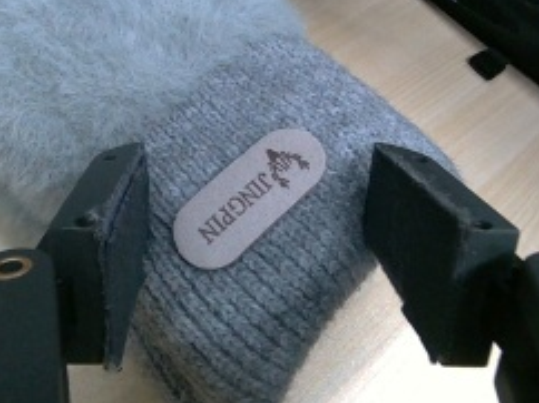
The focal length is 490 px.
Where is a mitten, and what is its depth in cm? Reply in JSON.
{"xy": [63, 38], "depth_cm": 14.7}
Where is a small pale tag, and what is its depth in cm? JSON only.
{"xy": [243, 201], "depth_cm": 10.1}
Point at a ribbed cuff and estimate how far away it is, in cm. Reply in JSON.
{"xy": [230, 321], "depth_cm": 9.1}
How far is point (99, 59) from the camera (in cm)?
14.2
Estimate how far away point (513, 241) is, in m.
0.068
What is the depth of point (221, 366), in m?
0.089
